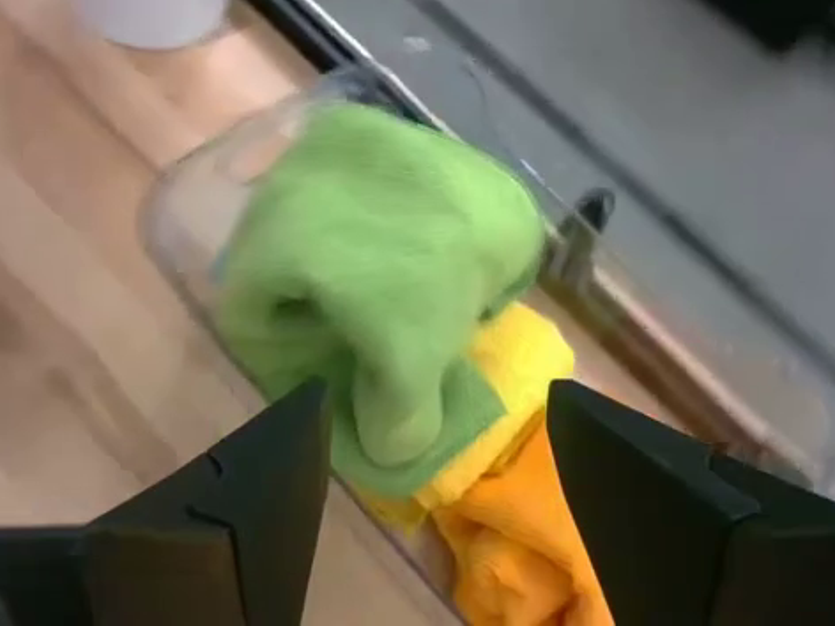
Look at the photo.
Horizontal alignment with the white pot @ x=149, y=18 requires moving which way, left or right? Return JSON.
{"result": "left"}

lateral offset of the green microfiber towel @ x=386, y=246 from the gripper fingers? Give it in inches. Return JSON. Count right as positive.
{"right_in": -0.6}

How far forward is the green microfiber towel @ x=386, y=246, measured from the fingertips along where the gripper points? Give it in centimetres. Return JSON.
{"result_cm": 7.9}

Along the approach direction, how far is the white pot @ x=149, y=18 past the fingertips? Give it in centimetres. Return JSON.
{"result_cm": 27.5}

